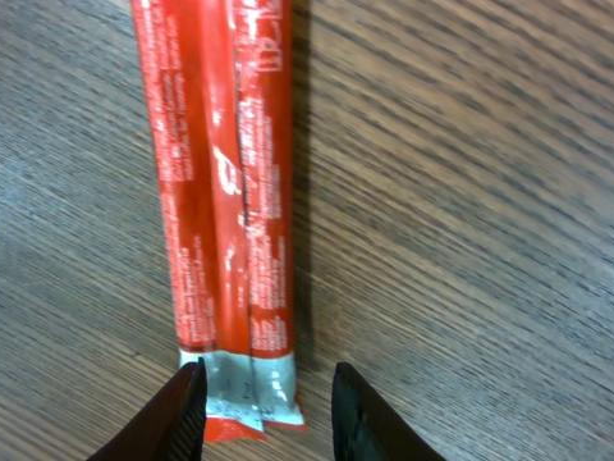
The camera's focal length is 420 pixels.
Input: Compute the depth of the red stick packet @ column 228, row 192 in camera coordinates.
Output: 8.4 cm
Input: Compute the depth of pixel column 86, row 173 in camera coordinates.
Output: 9.5 cm
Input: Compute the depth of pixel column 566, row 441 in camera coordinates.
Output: 10.4 cm
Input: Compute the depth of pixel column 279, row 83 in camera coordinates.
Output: 7.6 cm
